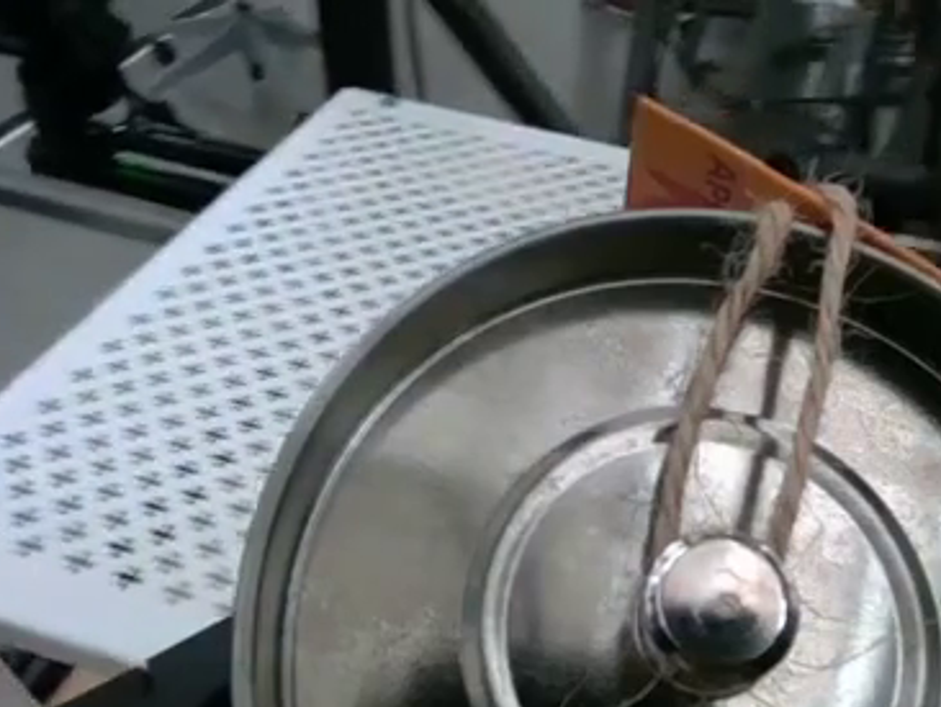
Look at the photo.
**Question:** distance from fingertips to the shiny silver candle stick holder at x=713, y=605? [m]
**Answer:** roughly 0.039 m

